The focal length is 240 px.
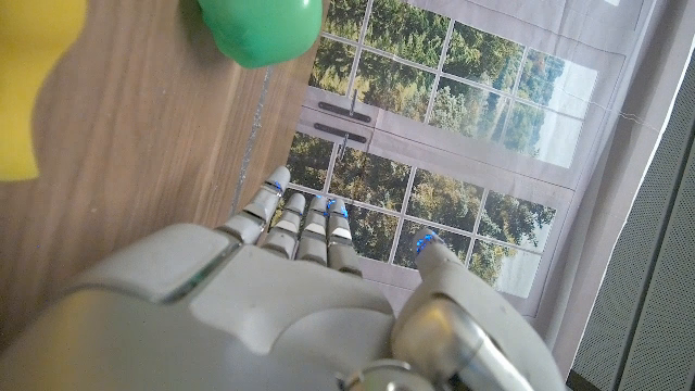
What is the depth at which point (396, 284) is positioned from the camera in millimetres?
614

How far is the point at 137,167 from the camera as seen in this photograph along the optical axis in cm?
13.7

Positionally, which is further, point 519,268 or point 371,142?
point 519,268

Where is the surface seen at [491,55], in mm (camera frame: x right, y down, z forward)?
(337, -331, 587)

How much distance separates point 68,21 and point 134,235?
0.379 feet

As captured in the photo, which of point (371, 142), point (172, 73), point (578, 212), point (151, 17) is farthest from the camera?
point (578, 212)

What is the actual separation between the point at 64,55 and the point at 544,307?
35.48 inches

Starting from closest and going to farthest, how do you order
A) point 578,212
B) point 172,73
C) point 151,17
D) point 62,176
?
1. point 62,176
2. point 151,17
3. point 172,73
4. point 578,212

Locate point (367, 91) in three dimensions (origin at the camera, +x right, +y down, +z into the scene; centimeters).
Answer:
(3.7, -24.3, 57.0)

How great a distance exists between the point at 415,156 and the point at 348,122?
0.180 m

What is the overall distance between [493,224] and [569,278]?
251mm

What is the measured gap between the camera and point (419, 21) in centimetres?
56.9

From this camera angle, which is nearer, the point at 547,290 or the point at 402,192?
the point at 402,192

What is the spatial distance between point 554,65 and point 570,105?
101mm

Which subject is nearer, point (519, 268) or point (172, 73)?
point (172, 73)

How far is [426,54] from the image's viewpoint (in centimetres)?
57.6

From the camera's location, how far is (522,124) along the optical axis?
60.7 centimetres

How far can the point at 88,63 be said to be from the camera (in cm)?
9.8

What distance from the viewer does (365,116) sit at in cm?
57.2

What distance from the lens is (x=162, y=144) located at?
0.151 m

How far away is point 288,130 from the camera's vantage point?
1.580ft

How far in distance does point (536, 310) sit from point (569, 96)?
20.44 inches

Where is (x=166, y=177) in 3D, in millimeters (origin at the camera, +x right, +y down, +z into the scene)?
(-125, -17, 164)
